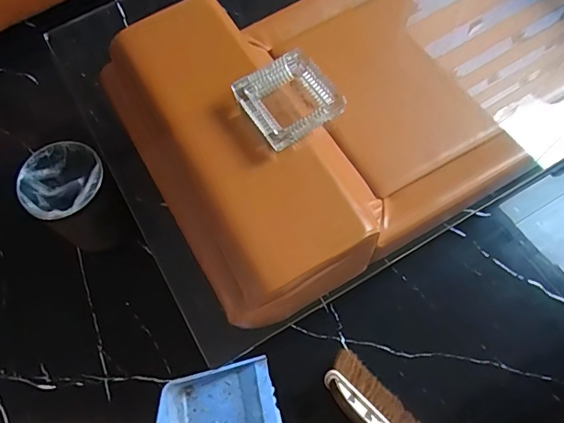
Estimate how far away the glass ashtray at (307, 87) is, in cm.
99.4
